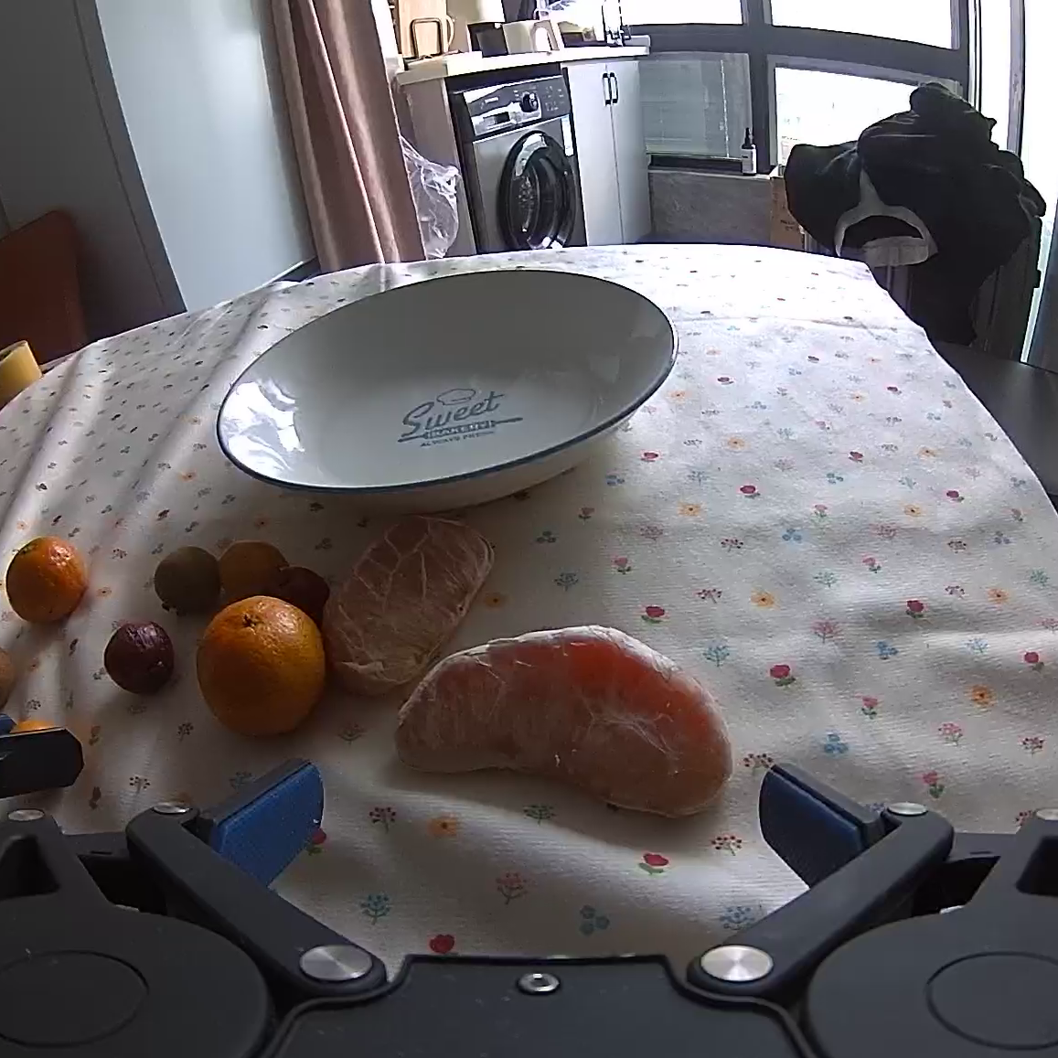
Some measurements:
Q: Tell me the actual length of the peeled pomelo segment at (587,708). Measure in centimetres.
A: The real-world length of the peeled pomelo segment at (587,708) comes to approximately 8.0 cm.
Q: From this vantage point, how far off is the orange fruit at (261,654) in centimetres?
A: In this image, the depth of the orange fruit at (261,654) is roughly 17.3 cm.
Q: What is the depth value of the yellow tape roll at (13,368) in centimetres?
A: The z-distance from the camera to the yellow tape roll at (13,368) is 43.7 cm.
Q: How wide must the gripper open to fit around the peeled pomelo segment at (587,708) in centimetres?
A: A grasp on the peeled pomelo segment at (587,708) requires a jaw opening of about 4.0 cm.
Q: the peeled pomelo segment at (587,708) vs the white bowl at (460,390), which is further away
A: Ranking the peeled pomelo segment at (587,708) and the white bowl at (460,390) by depth, the farther comes out as the white bowl.
